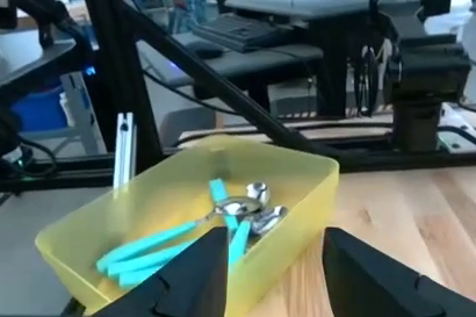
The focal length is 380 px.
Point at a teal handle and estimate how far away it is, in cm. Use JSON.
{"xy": [157, 239], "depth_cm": 40.4}
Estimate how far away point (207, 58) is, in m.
0.867
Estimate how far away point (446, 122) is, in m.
0.511
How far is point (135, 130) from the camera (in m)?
0.482
